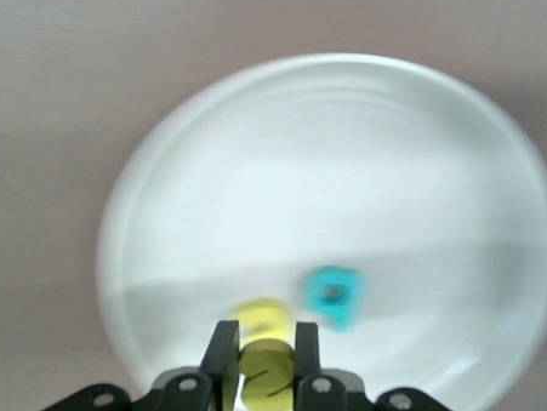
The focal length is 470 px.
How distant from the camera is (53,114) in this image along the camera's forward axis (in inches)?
8.17

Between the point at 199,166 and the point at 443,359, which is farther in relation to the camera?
the point at 443,359

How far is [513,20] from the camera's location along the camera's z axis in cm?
19.0

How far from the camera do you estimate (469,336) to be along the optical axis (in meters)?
0.228

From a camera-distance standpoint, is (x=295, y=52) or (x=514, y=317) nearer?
(x=295, y=52)

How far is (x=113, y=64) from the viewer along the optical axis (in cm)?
20.0

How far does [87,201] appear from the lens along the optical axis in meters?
0.220

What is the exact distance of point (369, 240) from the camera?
220 millimetres

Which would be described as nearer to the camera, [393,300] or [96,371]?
[393,300]

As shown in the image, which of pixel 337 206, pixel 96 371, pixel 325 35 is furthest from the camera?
pixel 96 371

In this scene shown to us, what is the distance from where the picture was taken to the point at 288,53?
197 mm

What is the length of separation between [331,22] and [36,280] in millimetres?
183

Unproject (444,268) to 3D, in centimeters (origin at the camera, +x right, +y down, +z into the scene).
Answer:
(8.2, 3.0, 22.2)

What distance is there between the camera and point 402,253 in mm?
221

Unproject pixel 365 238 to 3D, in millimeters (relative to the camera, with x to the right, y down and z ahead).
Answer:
(43, 15, 219)

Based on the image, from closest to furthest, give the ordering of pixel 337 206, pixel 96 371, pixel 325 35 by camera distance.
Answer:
pixel 325 35 → pixel 337 206 → pixel 96 371

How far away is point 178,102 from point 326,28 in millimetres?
71

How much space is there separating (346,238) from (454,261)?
5.3 centimetres

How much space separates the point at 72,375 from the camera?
0.251m

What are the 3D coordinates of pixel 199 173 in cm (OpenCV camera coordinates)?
(-3.2, -1.4, 20.7)

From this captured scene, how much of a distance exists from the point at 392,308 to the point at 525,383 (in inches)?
3.62

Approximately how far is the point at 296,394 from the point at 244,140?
0.367 ft

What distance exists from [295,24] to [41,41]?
106mm
